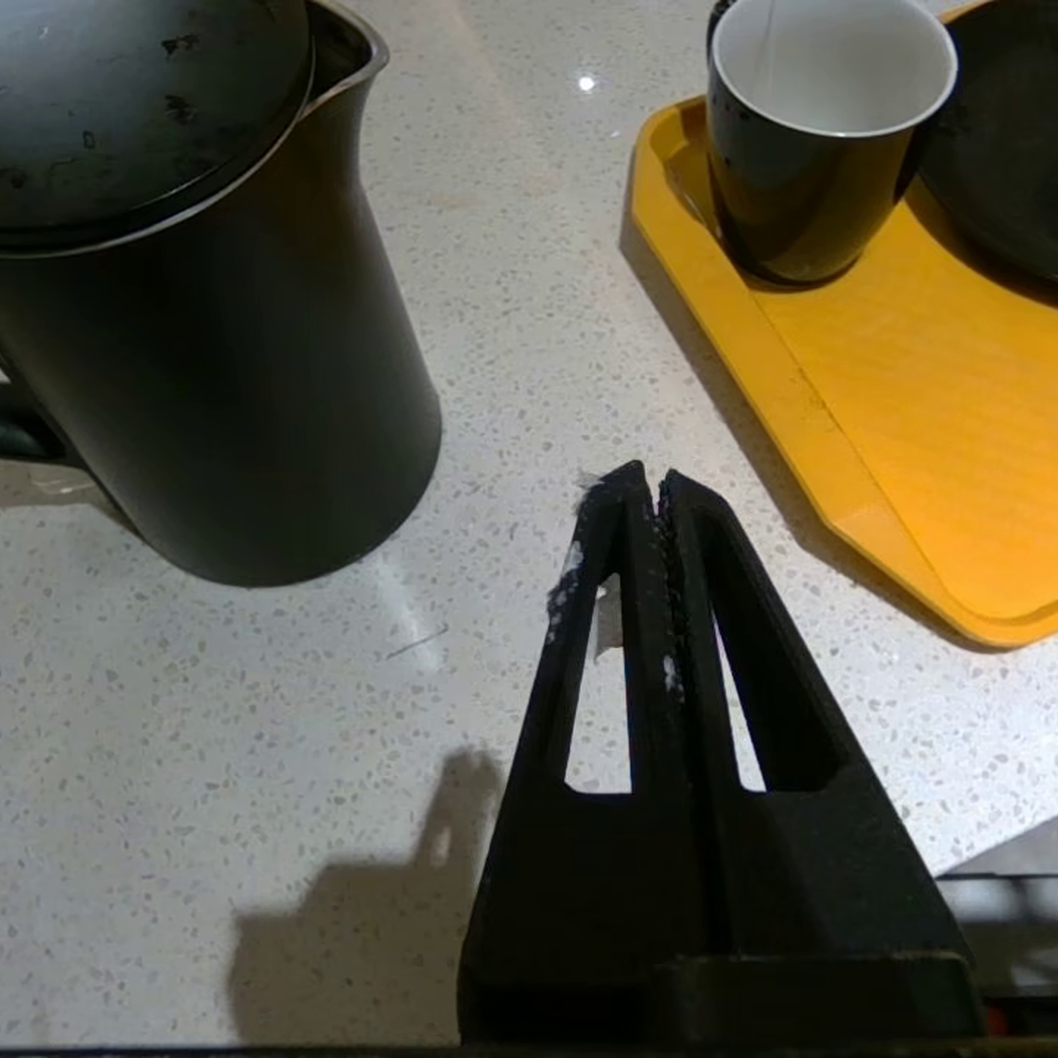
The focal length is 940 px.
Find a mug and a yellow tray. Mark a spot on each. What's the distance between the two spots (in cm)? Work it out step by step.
Mug: at (829, 68), depth ≈ 39.2 cm
Yellow tray: at (1038, 450), depth ≈ 38.7 cm
Difference in the image plane ≈ 18.2 cm
Depth difference = 39.2 - 38.7 = 0.5 cm
Distance = √(difference in the image plane² + depth difference²) = √(18.2² + 0.5²) = 18.2 cm
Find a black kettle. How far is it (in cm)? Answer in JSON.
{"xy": [90, 149], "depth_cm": 22.0}
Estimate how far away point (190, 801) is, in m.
0.336
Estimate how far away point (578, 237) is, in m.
0.445
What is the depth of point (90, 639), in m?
0.364
